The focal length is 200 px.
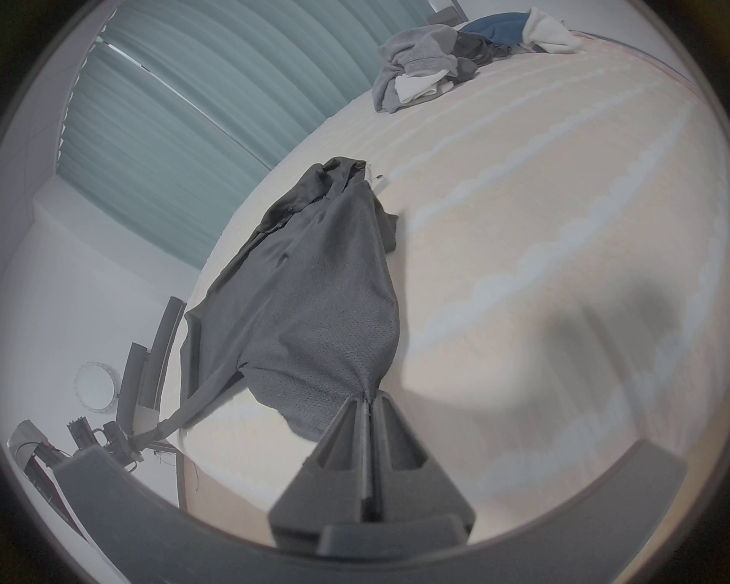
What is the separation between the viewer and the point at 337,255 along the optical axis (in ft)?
0.453

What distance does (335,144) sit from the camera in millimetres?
394

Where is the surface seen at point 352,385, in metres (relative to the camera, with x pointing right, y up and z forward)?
(-0.006, -0.049, 0.098)

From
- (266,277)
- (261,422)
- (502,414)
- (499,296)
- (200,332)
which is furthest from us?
(200,332)

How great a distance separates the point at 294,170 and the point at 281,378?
1.978 ft

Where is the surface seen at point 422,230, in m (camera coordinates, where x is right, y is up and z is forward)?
(0.040, 0.043, 0.131)

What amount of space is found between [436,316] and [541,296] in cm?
5.3

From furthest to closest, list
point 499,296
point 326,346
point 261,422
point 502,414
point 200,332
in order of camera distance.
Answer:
point 200,332, point 261,422, point 326,346, point 499,296, point 502,414

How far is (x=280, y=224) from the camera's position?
31.0 cm

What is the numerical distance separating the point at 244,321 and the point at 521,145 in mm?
337

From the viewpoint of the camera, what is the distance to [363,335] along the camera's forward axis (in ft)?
0.352

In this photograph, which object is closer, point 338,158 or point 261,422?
point 261,422

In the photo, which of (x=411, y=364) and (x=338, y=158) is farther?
(x=338, y=158)

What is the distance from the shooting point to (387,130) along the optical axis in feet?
0.855

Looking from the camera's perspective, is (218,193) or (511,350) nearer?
(511,350)

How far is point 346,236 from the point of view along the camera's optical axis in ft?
0.459

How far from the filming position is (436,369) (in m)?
0.088

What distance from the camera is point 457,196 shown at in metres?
0.125

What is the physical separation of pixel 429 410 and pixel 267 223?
35.2 cm

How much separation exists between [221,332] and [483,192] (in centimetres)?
37.0

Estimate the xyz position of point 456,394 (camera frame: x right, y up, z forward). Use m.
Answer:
(0.041, -0.046, 0.077)

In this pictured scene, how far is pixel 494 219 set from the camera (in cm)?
10.2

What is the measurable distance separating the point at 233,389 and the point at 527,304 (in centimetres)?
27.3
